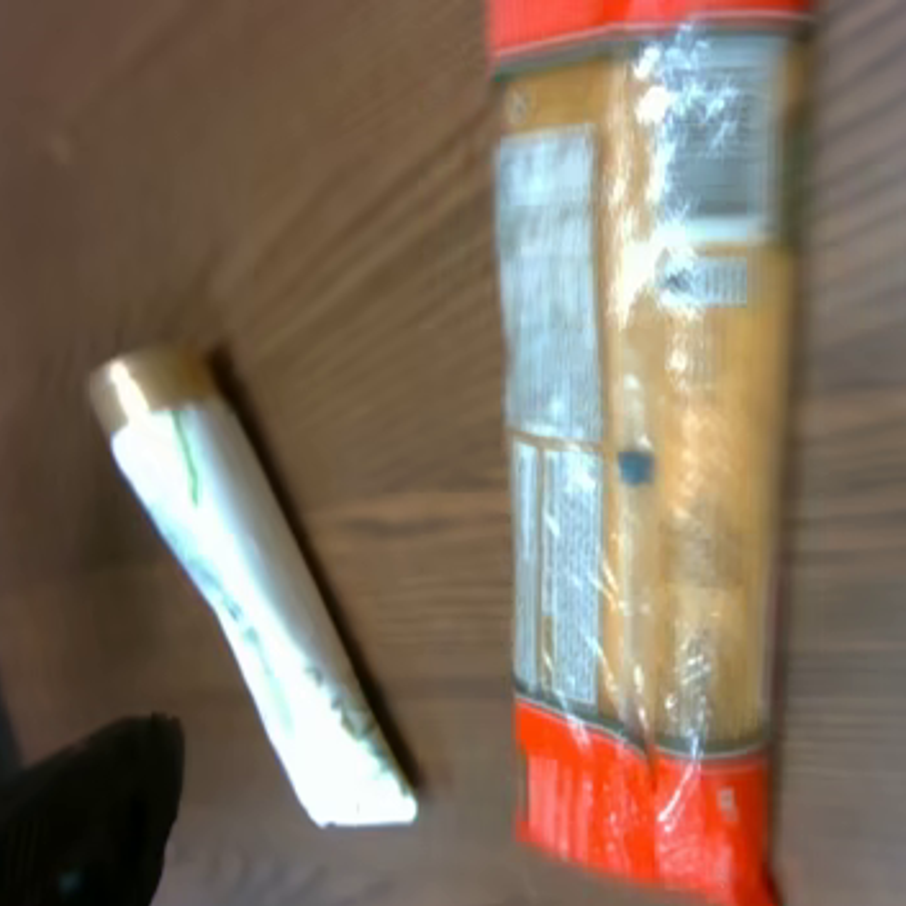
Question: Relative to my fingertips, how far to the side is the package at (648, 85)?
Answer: Right: 1.6 cm.

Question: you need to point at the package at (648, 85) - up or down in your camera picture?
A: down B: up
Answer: B

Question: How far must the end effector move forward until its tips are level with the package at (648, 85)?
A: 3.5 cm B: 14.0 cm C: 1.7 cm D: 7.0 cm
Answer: B

